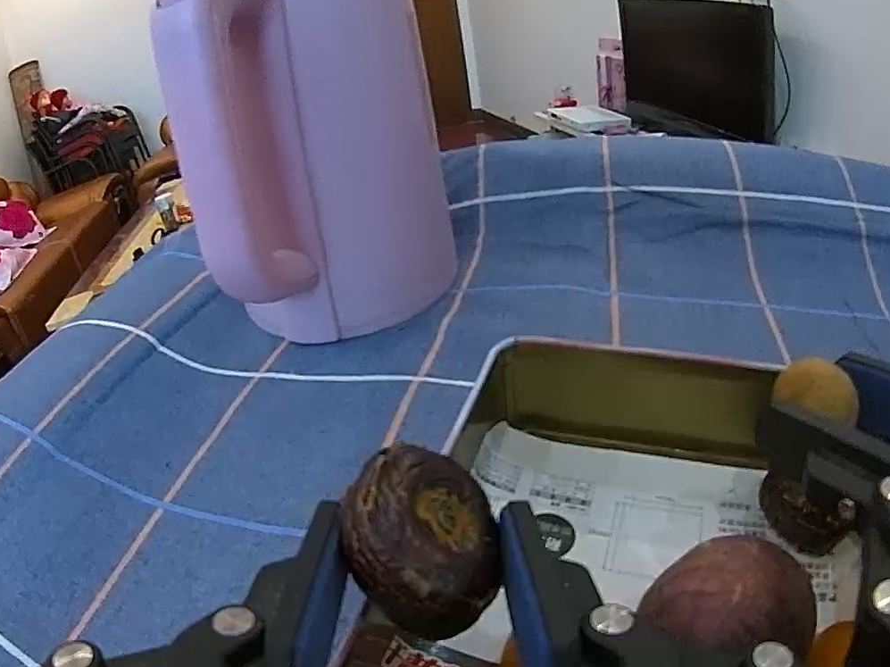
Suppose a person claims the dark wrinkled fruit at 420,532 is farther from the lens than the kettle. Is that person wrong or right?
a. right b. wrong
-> b. wrong
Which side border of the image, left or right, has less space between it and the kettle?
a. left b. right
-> a. left
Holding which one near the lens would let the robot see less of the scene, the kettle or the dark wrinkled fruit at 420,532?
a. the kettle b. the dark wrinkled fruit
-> a. the kettle
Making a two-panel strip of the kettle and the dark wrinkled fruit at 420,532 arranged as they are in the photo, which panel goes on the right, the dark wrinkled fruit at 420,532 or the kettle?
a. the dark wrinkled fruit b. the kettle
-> a. the dark wrinkled fruit
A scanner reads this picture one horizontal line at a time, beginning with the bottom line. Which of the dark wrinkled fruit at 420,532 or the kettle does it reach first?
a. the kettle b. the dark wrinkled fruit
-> b. the dark wrinkled fruit
